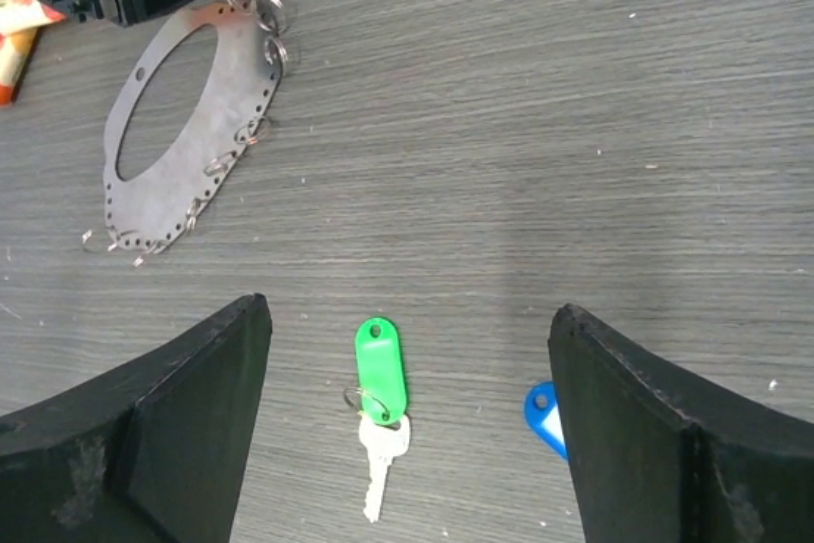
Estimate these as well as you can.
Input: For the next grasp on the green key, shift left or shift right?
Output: Left.
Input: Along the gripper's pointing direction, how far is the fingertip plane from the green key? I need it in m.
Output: 0.060 m.
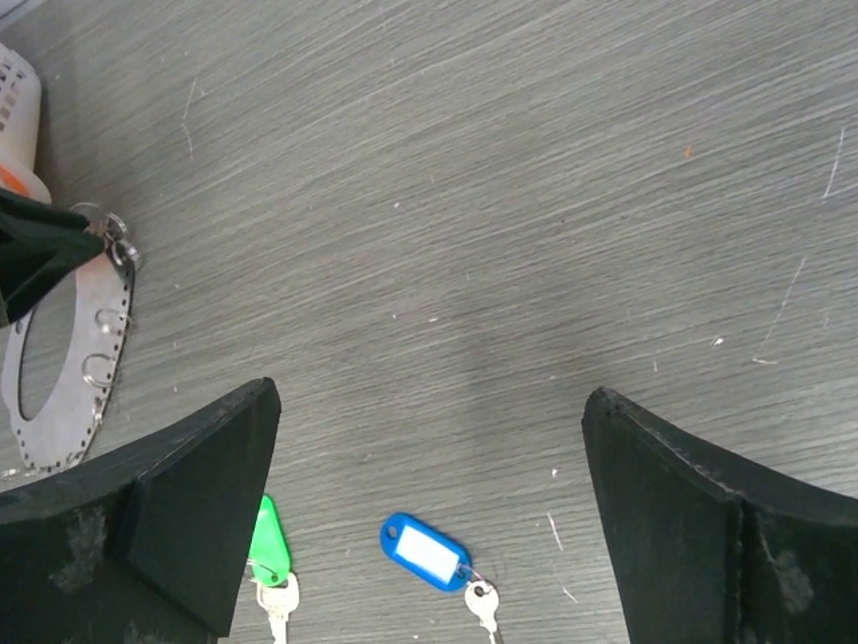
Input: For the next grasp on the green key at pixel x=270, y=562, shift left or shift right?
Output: Left.
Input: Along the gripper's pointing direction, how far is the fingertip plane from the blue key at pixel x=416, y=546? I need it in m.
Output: 0.014 m.
